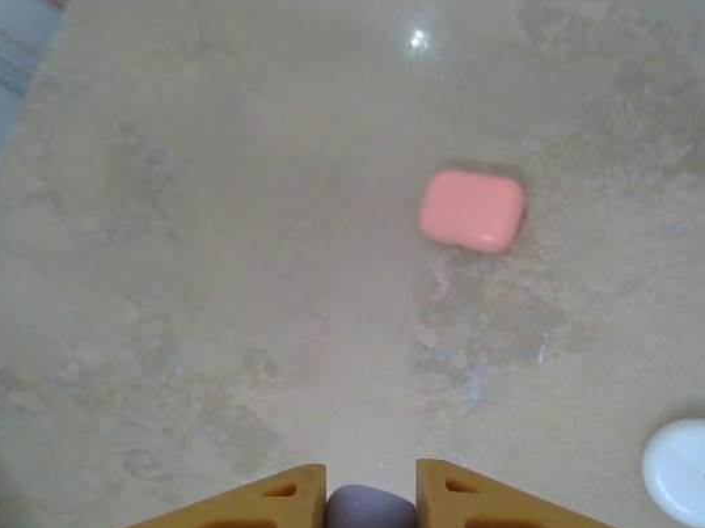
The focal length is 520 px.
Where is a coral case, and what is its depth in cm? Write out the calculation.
Location: (472, 208)
Edges: (423, 200), (522, 219)
Size in pixels = sqrt((522 - 423)^2 + (219 - 200)^2) = 101 px
Real size: about 5.9 cm
Depth = focal length * real size / size in pixels = 520 * 5.9 / 101 = 30.4 cm
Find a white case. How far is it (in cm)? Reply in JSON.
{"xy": [704, 473], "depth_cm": 23.5}
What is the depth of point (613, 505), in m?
0.264
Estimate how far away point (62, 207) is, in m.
0.475
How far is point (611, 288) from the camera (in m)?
0.281
